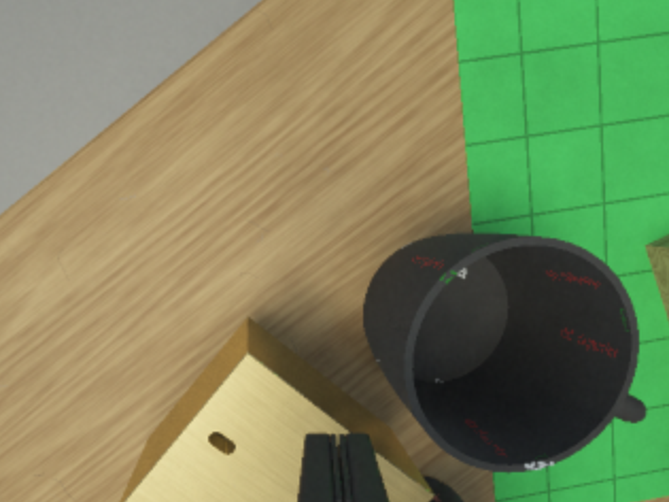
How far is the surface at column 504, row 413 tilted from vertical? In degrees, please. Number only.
2
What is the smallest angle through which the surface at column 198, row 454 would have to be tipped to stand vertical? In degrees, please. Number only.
89
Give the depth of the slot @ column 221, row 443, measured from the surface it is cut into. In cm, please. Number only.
1.1
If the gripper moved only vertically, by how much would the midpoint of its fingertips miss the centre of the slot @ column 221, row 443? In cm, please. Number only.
3.9
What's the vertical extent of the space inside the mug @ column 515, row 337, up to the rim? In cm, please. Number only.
7.3
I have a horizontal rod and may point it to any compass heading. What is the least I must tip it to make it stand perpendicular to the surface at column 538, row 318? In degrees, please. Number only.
4
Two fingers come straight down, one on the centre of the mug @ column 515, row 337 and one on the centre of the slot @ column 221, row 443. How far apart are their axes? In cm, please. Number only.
10.5
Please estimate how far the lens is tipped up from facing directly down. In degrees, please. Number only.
11
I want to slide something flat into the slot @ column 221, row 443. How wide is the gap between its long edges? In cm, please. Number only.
0.6
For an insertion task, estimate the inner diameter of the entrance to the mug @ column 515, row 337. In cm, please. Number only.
7.4
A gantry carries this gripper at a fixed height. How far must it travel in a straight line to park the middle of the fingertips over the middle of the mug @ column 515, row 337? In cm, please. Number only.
6.9
